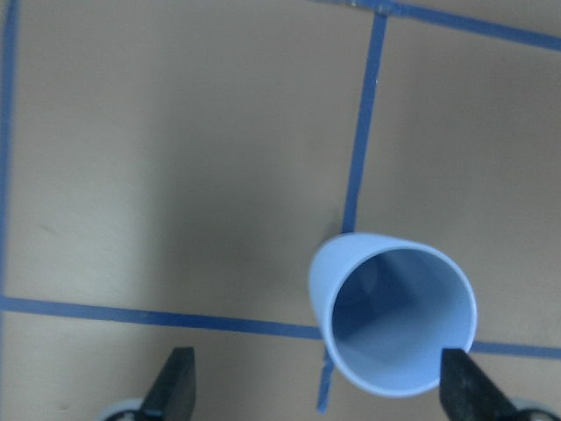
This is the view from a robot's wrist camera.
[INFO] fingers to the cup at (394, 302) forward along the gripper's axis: 0.123 m
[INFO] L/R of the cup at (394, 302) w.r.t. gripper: right
